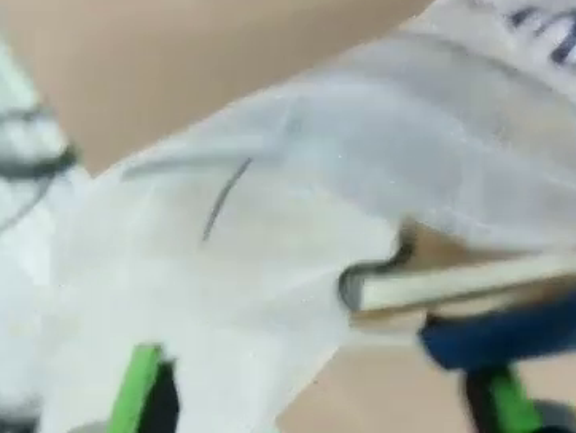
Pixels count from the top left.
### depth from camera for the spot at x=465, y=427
Estimated at 40.8 centimetres.

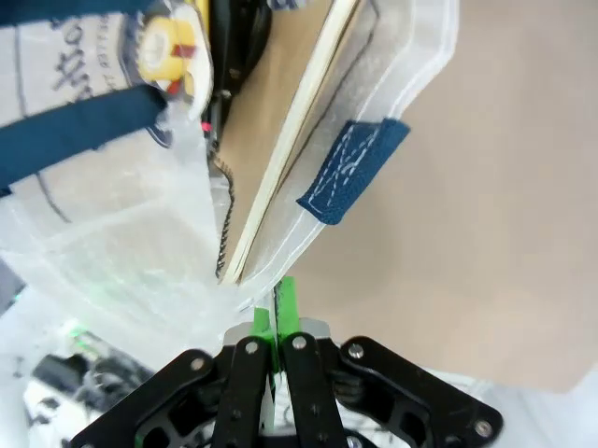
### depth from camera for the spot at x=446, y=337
Estimated at 40.4 centimetres.

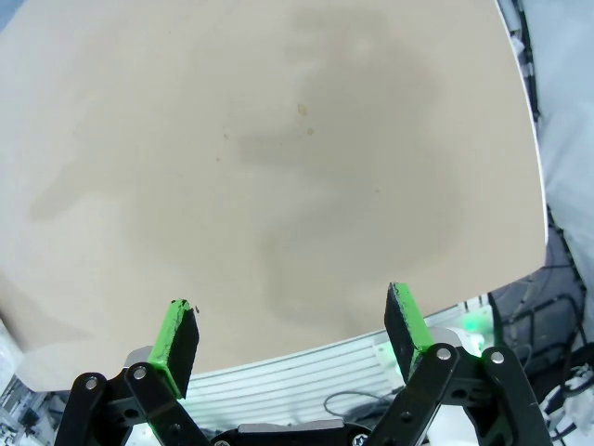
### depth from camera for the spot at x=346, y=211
Estimated at 36.5 centimetres.

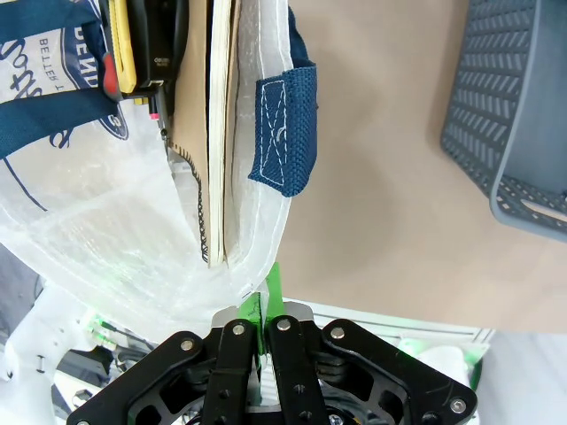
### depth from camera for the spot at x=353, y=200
Estimated at 34.0 centimetres.

